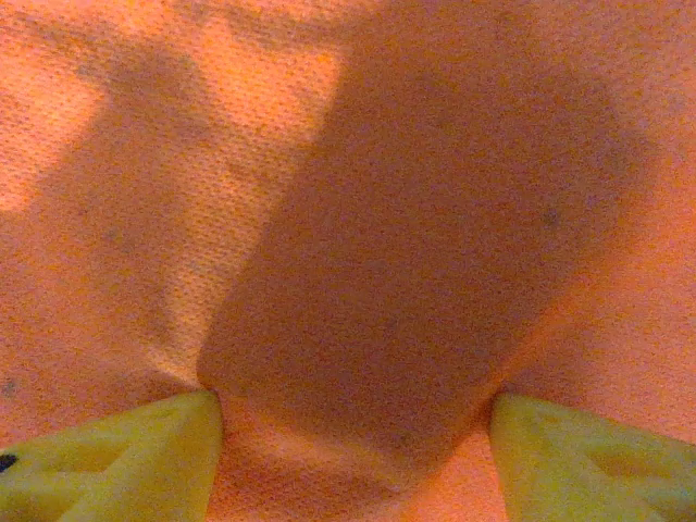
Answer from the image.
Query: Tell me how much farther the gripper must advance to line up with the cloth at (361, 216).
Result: 1.1 cm
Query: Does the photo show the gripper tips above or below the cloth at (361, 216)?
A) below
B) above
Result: A)
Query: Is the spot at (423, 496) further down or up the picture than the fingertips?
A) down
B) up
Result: A)
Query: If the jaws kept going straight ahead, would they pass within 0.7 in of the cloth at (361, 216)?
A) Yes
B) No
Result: B)
